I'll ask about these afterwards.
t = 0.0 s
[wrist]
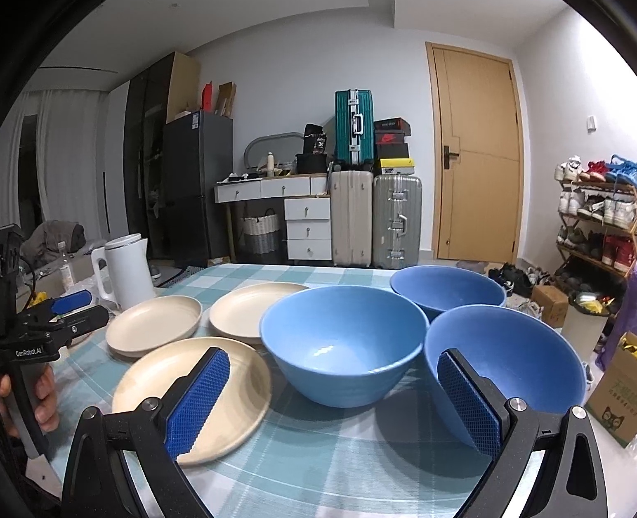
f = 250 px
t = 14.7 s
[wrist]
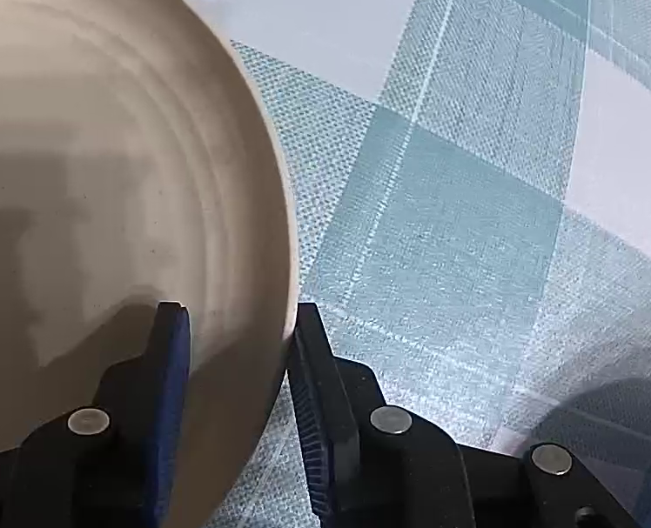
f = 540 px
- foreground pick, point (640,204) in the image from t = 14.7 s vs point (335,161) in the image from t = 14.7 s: point (335,161) in the image from t = 14.7 s
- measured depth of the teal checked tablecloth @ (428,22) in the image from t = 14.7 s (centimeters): 18
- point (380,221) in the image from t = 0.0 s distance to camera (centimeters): 199
